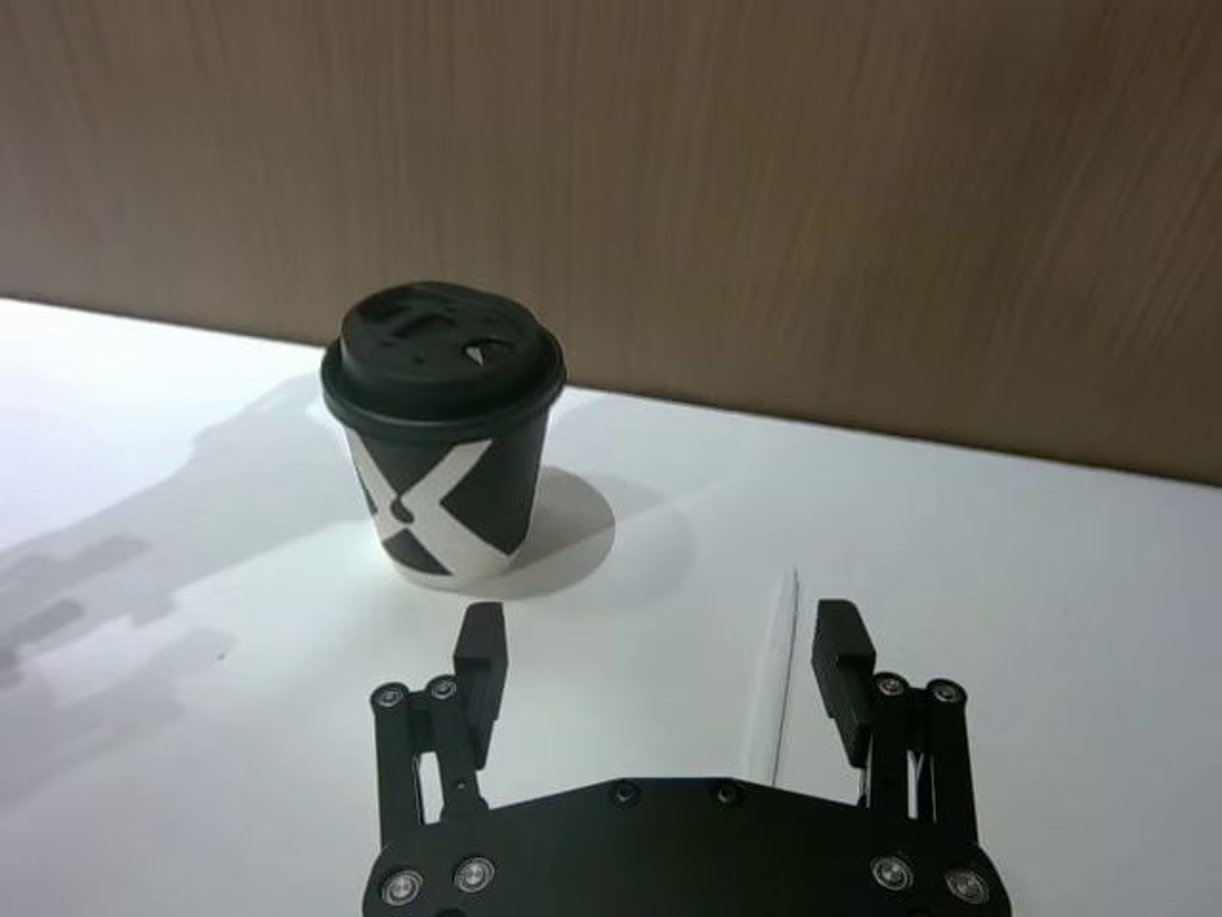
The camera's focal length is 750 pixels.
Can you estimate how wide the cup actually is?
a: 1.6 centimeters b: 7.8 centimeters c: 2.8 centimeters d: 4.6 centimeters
b
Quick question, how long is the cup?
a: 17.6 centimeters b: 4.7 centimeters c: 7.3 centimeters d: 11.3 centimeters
d
